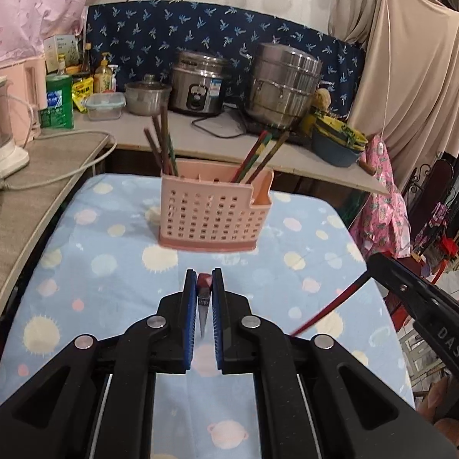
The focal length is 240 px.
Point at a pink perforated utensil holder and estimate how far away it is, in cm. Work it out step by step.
Location: (206, 213)
Endpoints: (161, 203), (269, 210)
Span in the image = sqrt((269 - 161)^2 + (210 - 203)^2) = 108 px
True span: about 17.6 cm
Depth = focal length * true span / span in the image = 240 * 17.6 / 108 = 39.1 cm
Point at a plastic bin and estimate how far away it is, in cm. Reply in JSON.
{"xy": [103, 105], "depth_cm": 69.9}
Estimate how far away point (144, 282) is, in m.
0.353
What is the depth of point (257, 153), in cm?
36.5
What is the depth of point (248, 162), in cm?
37.2
